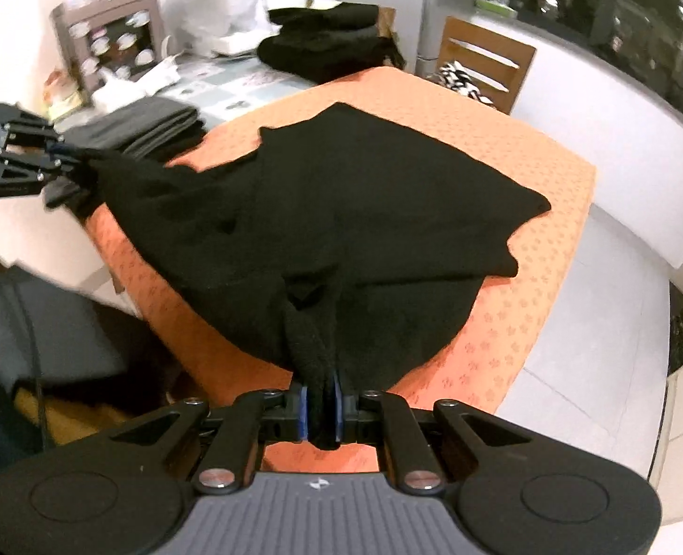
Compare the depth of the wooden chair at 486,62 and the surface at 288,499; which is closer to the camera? The surface at 288,499 is closer.
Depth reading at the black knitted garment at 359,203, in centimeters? I'd say 40.9 centimeters.
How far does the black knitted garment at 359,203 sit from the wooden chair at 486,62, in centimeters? Just about 119.2 centimeters.
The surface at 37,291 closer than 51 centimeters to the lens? yes
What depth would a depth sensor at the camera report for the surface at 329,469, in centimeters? 24.0 centimeters from the camera.
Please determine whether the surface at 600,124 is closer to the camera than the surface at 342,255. no
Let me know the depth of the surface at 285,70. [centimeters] Close to 77.1 centimeters.
